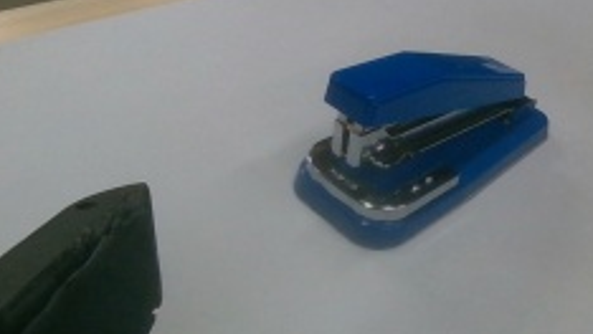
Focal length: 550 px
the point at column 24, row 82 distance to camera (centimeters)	30
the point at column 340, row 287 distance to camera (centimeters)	20
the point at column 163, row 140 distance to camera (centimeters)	27
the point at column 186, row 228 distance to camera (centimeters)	22
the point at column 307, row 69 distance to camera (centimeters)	33
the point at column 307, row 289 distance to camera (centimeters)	20
